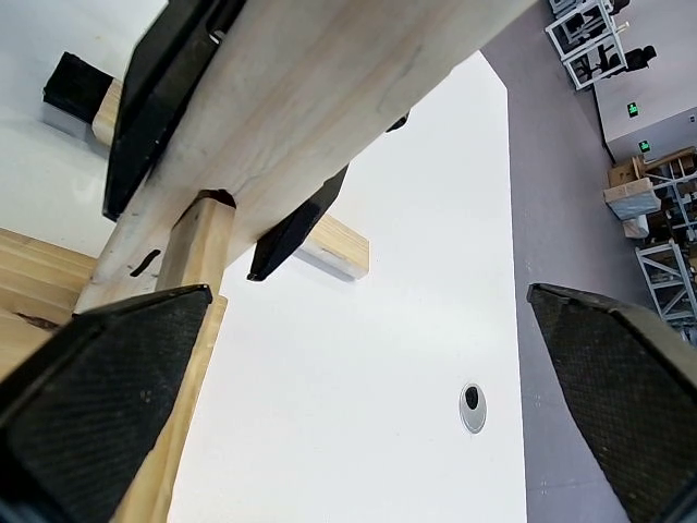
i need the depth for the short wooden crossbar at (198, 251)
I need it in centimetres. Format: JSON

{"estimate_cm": 8.8}

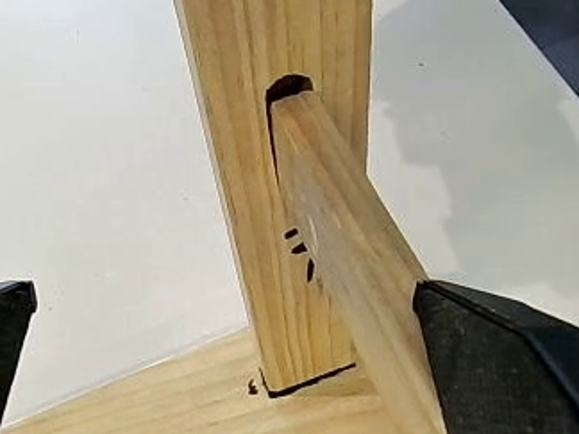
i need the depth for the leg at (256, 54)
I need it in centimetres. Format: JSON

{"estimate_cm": 11.0}

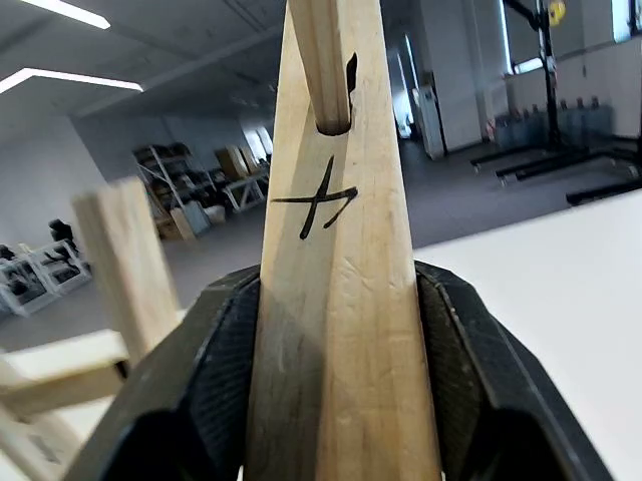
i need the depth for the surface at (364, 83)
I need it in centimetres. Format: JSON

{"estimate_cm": 10.7}

